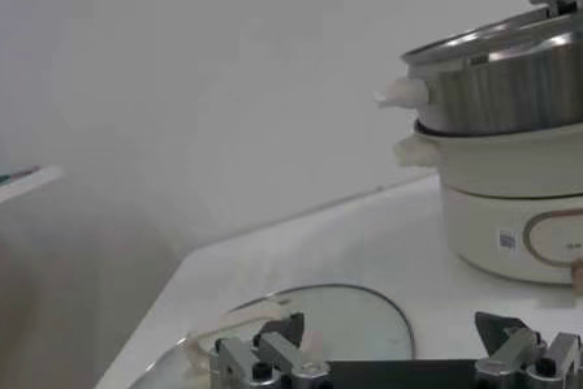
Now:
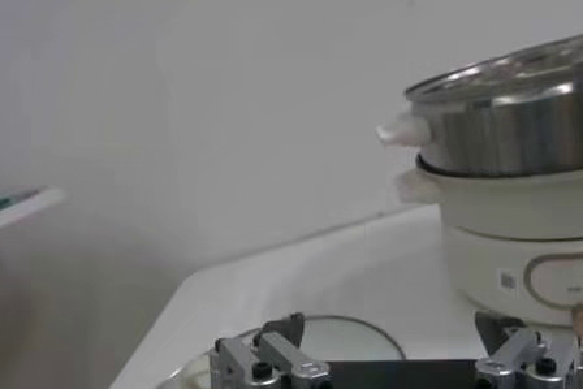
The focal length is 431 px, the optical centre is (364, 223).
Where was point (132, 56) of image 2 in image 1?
[125, 31]
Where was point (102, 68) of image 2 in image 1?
[95, 43]
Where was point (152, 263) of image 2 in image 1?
[154, 241]
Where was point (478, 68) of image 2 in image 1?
[476, 34]
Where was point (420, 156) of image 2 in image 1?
[419, 121]
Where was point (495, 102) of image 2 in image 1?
[492, 57]
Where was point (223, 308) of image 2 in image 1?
[225, 282]
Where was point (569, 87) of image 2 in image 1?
[567, 38]
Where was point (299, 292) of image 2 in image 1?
[301, 263]
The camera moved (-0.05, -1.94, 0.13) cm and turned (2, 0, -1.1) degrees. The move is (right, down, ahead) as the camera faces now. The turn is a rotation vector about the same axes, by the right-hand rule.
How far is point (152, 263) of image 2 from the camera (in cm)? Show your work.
Same point in image 1: (154, 241)
Lens distortion: small
Corrected for the turn = (154, 241) rotated by (-2, 0, 1.1) degrees = (153, 252)
Parallax in y = 252 - 263 = -11 px
Pixels from centre = 252 - 223 = 29 px
Depth = (focal length · move down - pixels from centre · move ahead) / parallax = (431 · (-1.94) - 29 · 0.13) / (-11) = (-836.14 - 3.77) / (-11) = -839.91 / (-11) = 76.4 cm
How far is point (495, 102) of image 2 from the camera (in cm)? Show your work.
Same point in image 1: (492, 57)
Lens distortion: small
Corrected for the turn = (492, 57) rotated by (-2, 0, 1.1) degrees = (493, 76)
Parallax in y = 76 - 102 = -26 px
Pixels from centre = 76 - 223 = -147 px
Depth = (focal length · move down - pixels from centre · move ahead) / parallax = (431 · (-1.94) - (-147) · 0.13) / (-26) = (-836.14 - (-19.11)) / (-26) = -817.03 / (-26) = 31.4 cm
